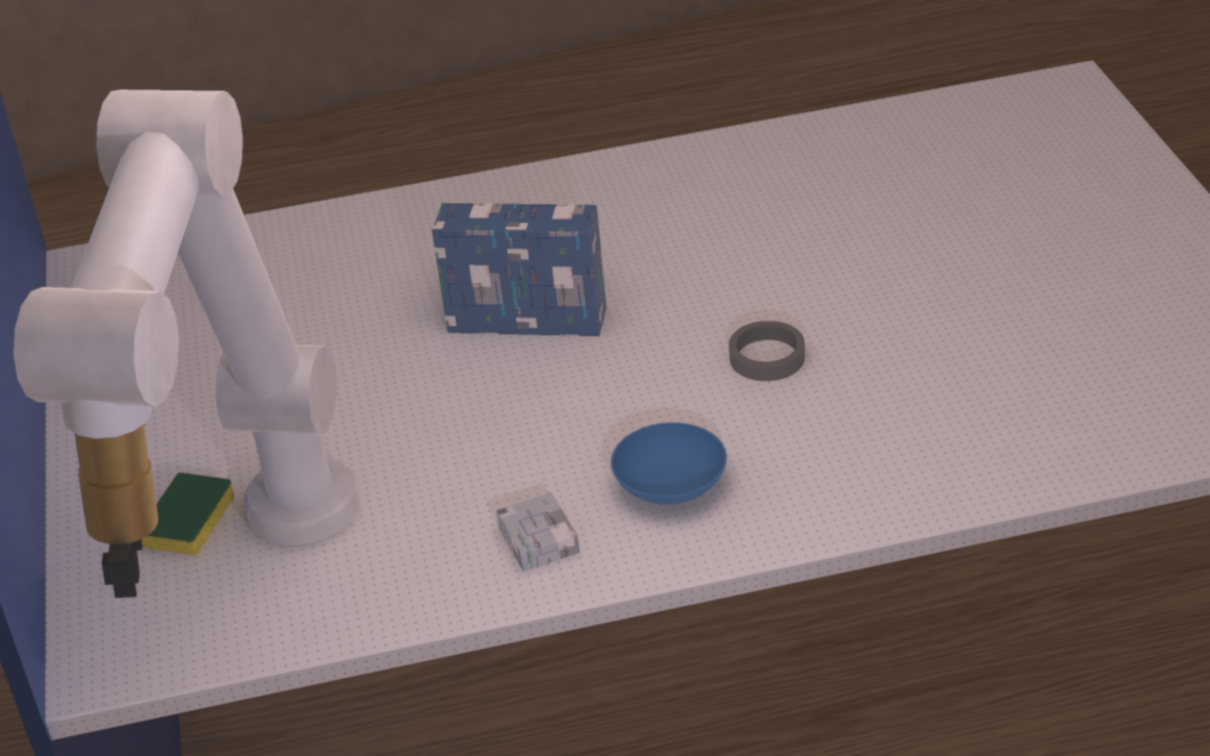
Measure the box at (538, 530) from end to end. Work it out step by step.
Actual size ~ 7.3 cm
Opposite edges: (507, 541), (568, 521)
Size in pixels = sqrt((568 - 507)**2 + (541 - 521)**2) = 64 px
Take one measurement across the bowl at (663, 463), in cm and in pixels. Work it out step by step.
Actual size ~ 13.4 cm
Opposite edges: (611, 463), (725, 463)
Size in pixels = 725 - 611 = 114 px
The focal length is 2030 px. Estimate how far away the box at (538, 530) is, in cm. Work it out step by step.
Distance = focal length * actual size / size in pixels = 2030 * 7.3 / 64 = 231.5 cm
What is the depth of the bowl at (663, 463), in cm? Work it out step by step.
Distance = focal length * actual size / size in pixels = 2030 * 13.4 / 114 = 238.6 cm
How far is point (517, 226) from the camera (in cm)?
254.4
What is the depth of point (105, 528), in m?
1.827
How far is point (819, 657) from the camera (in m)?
3.389
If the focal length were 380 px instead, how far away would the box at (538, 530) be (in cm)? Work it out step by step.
Distance = focal length * actual size / size in pixels = 380 * 7.3 / 64 = 43.3 cm
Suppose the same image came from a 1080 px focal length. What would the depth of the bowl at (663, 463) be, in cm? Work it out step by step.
Distance = focal length * actual size / size in pixels = 1080 * 13.4 / 114 = 126.9 cm
